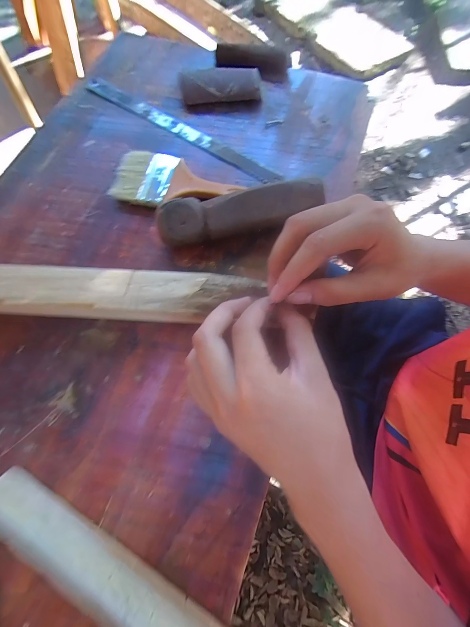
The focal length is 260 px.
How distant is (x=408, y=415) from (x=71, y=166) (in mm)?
522

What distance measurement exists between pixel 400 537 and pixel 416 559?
0.066 feet

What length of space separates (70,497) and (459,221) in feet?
6.756

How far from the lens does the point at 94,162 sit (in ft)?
1.025

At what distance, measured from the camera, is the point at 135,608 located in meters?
0.165

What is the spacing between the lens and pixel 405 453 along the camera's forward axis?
1.053 feet

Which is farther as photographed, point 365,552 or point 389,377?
point 389,377

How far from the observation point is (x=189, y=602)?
0.581 feet

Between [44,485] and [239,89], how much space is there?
47.0cm

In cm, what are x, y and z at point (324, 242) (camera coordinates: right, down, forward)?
(6.0, -4.8, 17.3)

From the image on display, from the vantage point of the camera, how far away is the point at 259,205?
0.788ft

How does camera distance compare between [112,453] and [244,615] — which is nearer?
[112,453]

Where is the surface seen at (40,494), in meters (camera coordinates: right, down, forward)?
(-0.148, 0.137, 0.195)

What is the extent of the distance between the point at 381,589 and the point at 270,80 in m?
0.548

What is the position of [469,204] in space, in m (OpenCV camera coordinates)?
(1.420, -0.661, 1.557)

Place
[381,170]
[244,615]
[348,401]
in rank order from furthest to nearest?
1. [381,170]
2. [244,615]
3. [348,401]

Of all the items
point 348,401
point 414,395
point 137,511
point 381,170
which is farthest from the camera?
point 381,170

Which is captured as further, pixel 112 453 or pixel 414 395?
pixel 414 395

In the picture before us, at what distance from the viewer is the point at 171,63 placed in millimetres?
384

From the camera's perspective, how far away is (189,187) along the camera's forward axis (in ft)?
0.922

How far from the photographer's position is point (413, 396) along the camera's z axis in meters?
0.333

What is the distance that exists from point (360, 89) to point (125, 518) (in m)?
0.555

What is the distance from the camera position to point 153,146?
1.051 ft
